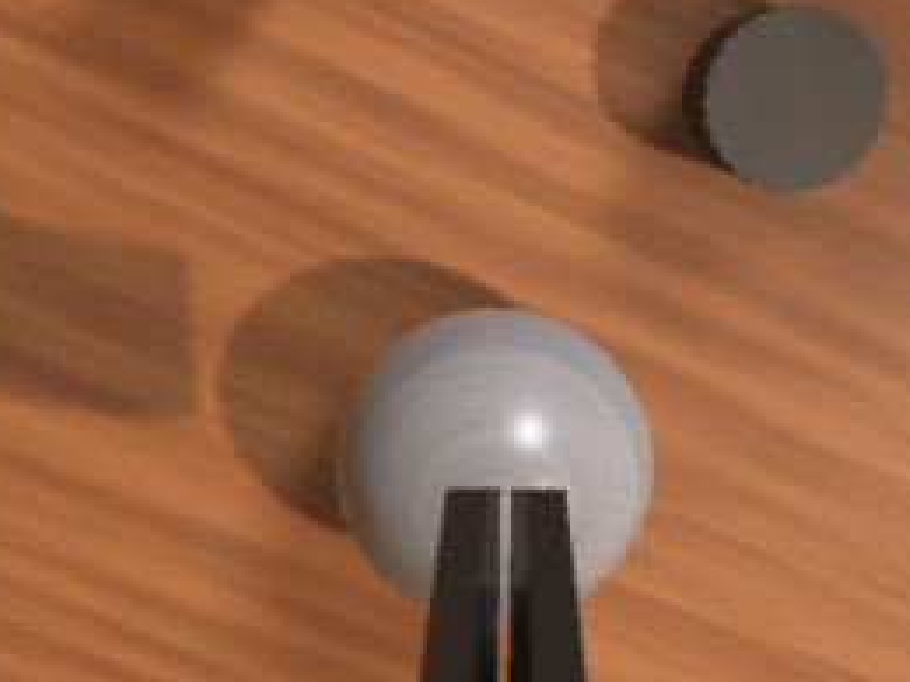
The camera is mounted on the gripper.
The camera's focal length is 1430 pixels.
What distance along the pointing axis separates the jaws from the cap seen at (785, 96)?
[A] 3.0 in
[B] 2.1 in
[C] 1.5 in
B
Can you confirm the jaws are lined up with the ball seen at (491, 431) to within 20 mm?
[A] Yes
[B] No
A
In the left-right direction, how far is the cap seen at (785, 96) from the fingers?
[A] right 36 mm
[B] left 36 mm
A
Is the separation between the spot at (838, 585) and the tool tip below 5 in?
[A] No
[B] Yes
B
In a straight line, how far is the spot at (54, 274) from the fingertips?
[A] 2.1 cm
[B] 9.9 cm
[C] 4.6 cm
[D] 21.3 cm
B
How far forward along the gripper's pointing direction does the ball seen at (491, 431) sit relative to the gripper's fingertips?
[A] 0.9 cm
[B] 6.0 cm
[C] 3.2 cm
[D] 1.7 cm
C
